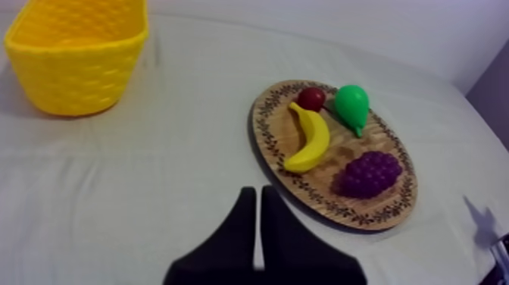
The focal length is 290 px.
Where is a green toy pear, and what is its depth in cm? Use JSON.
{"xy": [351, 99], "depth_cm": 51.5}
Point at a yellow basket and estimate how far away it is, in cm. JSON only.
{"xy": [75, 39], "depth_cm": 43.0}
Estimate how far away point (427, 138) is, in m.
0.633
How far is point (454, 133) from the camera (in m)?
0.725
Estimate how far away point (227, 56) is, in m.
0.597
